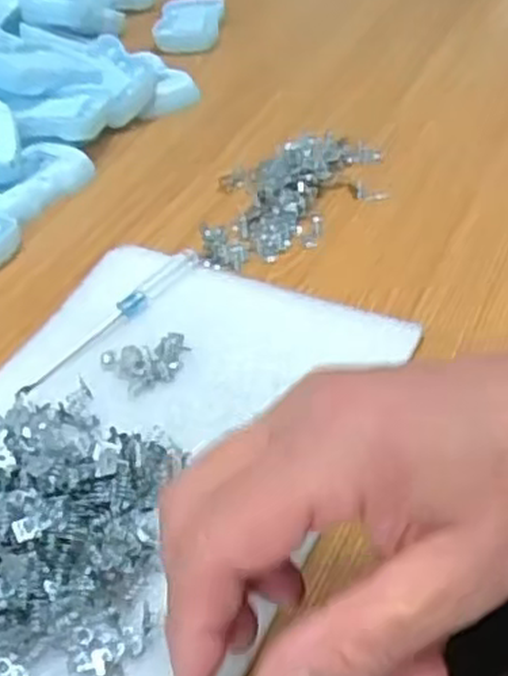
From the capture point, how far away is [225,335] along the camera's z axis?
0.40 metres

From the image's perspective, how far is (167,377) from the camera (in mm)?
387

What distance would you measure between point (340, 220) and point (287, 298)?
0.336 feet

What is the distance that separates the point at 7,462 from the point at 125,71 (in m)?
0.37

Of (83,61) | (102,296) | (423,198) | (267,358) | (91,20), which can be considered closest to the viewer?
(267,358)

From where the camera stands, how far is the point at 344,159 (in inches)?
21.34

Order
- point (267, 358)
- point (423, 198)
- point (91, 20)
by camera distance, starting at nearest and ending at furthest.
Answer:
point (267, 358), point (423, 198), point (91, 20)

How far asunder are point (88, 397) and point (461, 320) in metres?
0.20

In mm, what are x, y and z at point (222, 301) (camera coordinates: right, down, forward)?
(-15, -17, 420)

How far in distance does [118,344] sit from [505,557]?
252mm

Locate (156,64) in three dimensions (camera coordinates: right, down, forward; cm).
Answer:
(-7.3, -20.6, 65.3)

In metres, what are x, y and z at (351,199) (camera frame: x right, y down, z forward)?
(0.062, -0.085, 0.513)

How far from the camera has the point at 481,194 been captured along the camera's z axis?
1.735 feet

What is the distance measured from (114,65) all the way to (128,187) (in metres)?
0.12

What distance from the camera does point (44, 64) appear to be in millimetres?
607

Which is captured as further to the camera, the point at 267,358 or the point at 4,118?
the point at 4,118

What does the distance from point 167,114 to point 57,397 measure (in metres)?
0.31

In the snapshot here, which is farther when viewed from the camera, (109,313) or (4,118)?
(4,118)

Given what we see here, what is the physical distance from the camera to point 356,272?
1.517ft

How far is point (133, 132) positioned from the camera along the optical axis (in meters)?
0.61

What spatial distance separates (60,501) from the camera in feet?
0.99

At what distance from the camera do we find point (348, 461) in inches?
7.56

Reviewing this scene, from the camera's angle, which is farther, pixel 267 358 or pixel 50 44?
pixel 50 44
